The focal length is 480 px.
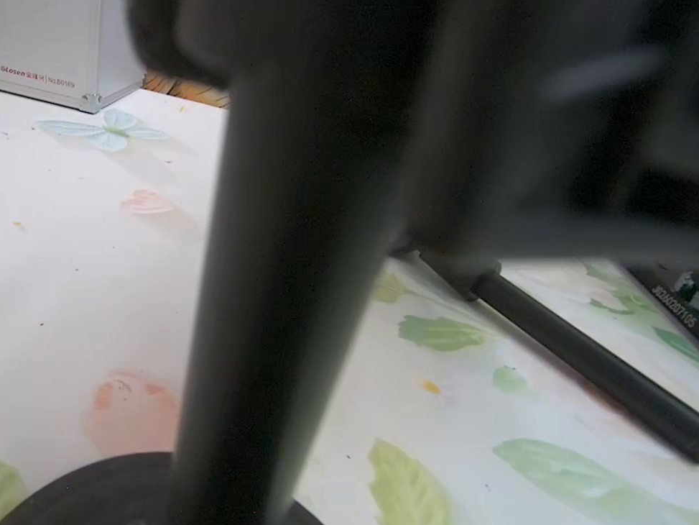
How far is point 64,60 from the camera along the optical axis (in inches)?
15.40

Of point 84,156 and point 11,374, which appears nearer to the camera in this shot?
point 11,374

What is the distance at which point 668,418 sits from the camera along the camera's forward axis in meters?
0.260

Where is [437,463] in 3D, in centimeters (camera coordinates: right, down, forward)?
(3.0, 7.1, 19.9)

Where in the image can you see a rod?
[594,368]

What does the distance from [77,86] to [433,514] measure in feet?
1.394

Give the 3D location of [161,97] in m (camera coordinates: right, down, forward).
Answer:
(-0.214, -0.179, 0.524)

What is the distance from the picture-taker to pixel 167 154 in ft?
1.259

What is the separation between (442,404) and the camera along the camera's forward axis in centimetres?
23.1

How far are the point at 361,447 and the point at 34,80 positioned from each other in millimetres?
424

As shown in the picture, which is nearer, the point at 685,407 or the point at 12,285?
the point at 12,285

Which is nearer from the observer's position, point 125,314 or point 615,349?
point 125,314

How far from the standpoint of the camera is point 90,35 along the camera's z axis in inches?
15.20

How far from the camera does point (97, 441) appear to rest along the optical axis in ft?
0.479

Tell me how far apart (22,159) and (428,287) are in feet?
0.948

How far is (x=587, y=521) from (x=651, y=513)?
31 mm

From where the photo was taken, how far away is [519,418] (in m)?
0.242

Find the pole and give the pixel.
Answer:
(272, 308)

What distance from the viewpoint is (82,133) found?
367mm
